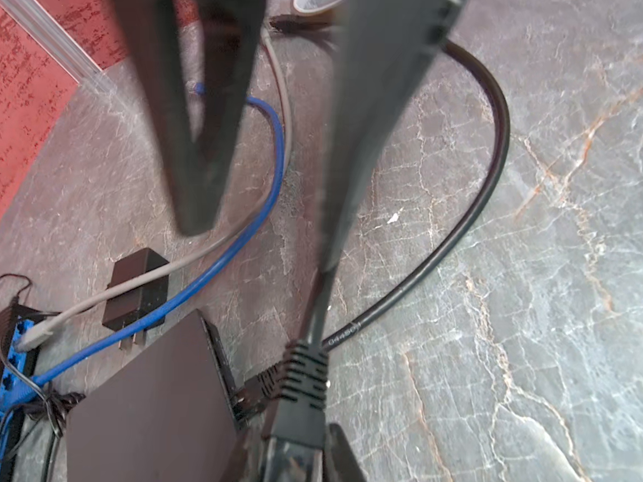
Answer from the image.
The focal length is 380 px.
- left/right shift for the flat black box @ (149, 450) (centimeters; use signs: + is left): 7
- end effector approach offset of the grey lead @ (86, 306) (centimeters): 18
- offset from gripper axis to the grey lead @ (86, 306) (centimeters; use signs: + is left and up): (16, -9)
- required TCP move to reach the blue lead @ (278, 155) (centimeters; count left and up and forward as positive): (1, 1, 23)
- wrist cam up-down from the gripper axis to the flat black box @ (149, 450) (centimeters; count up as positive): -9
